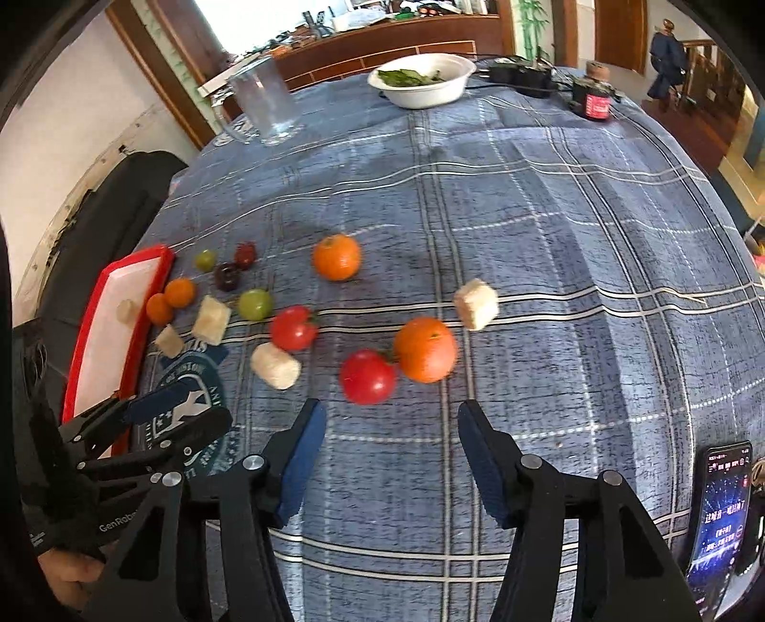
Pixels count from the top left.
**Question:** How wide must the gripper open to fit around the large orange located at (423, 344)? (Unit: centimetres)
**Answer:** 3.2 centimetres

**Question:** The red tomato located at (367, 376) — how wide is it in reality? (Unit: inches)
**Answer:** 1.2 inches

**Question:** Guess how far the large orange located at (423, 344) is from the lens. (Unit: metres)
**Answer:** 0.153 metres

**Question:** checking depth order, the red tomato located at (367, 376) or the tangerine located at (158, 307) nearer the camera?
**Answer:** the red tomato

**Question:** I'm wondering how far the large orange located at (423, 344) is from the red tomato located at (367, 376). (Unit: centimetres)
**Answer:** 3.4 centimetres

